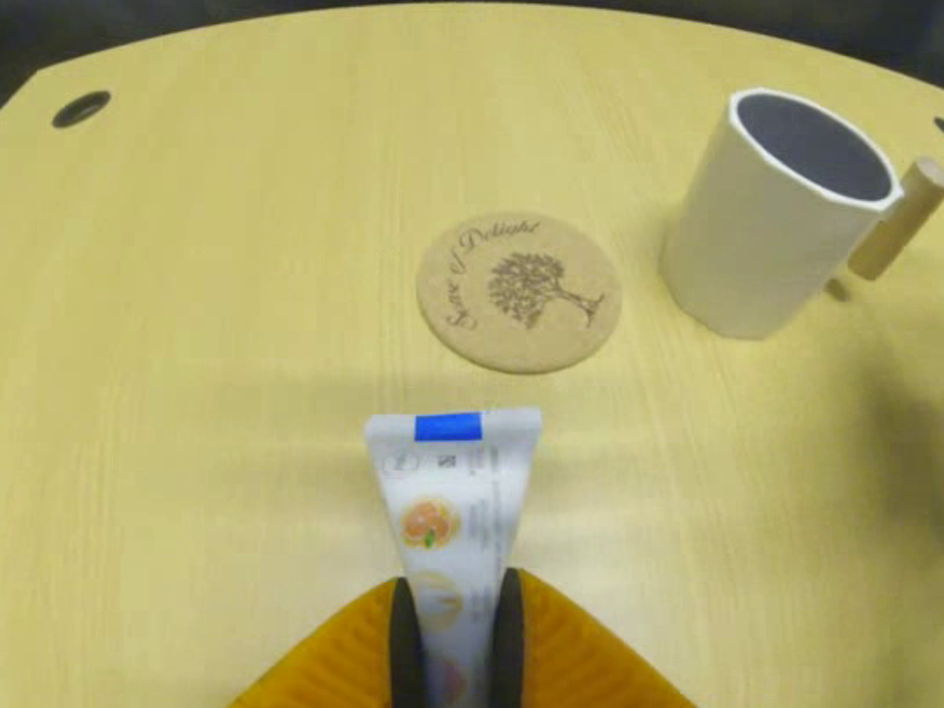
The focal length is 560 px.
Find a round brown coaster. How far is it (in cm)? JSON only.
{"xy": [514, 277], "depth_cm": 27.3}
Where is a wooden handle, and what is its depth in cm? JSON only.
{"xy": [902, 228], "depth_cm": 21.3}
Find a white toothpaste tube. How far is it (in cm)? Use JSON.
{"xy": [451, 460], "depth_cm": 13.2}
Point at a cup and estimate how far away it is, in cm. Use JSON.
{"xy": [794, 189], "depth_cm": 17.0}
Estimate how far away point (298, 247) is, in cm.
28.5
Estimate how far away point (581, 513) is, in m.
0.216
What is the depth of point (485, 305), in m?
0.264
